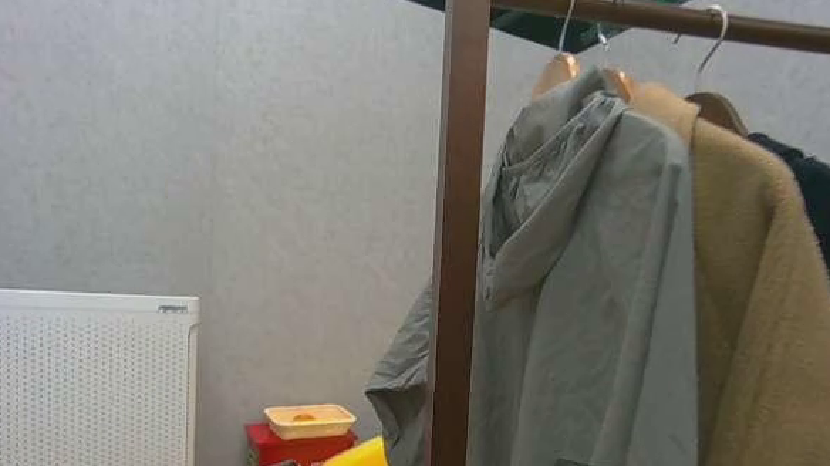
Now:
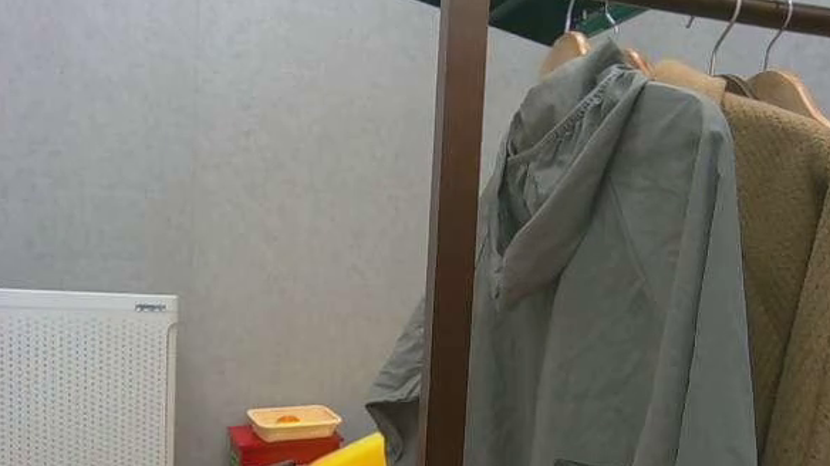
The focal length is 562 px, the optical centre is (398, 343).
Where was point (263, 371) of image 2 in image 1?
[280, 371]
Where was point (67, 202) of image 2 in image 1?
[93, 207]
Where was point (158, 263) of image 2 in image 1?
[179, 266]
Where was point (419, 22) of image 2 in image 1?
[433, 29]
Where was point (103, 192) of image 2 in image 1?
[126, 197]
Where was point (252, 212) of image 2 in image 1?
[269, 216]
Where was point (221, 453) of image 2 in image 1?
[239, 451]
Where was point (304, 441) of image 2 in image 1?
[320, 439]
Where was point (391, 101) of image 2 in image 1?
[405, 107]
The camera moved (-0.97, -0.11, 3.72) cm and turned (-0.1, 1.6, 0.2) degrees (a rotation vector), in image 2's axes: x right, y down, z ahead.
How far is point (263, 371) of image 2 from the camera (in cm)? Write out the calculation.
Match in image 1: (280, 371)
Lens distortion: small
Without the rotation = (280, 371) rotated by (0.1, -1.6, -0.2) degrees = (264, 371)
Parallax in x = 264 − 263 = 1 px, too small to triangulate
Depth by eye ≈ 187.1 cm
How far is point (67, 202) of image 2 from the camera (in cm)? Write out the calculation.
Match in image 1: (93, 207)
Lens distortion: small
Without the rotation = (93, 207) rotated by (0.1, -1.6, -0.2) degrees = (72, 205)
Parallax in x = 72 − 67 = 5 px, too small to triangulate
Depth by eye ≈ 157.7 cm
